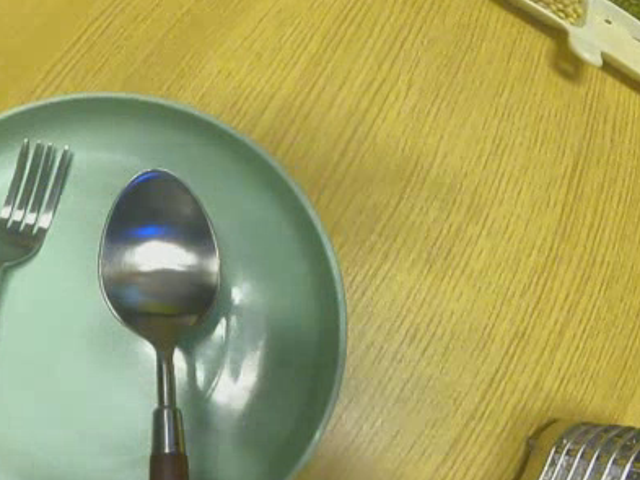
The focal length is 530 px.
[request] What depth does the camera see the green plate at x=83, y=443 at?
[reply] 17.5cm
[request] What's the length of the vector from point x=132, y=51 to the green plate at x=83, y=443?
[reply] 21.8cm
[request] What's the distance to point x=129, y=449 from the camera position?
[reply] 17.7cm
